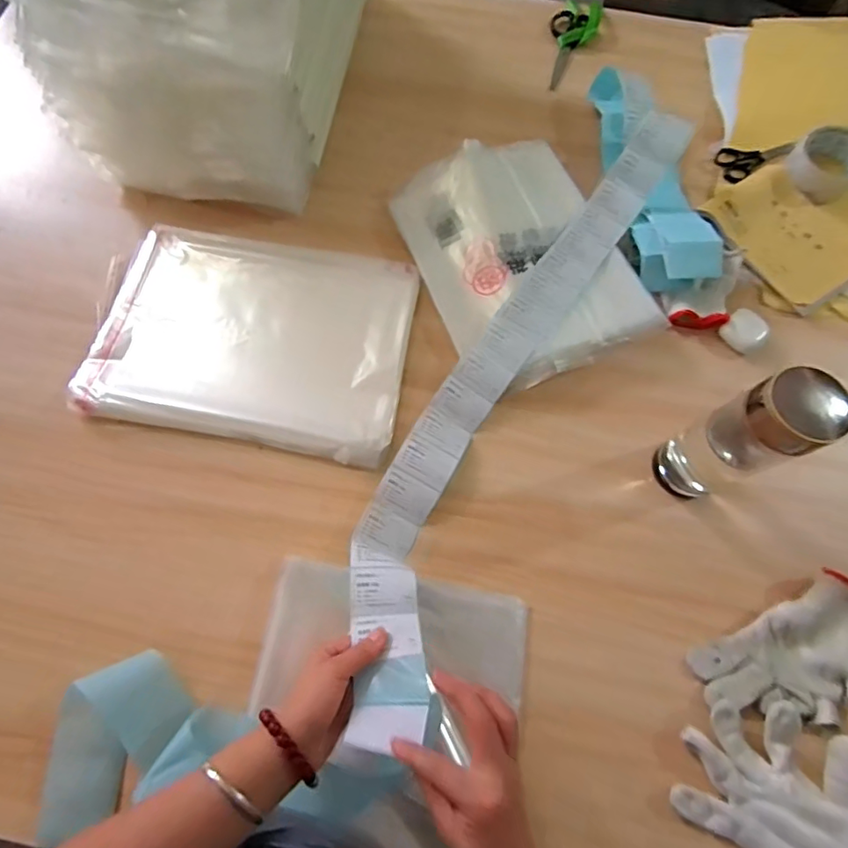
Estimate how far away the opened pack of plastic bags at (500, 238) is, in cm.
63.5
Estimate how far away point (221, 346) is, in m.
0.596
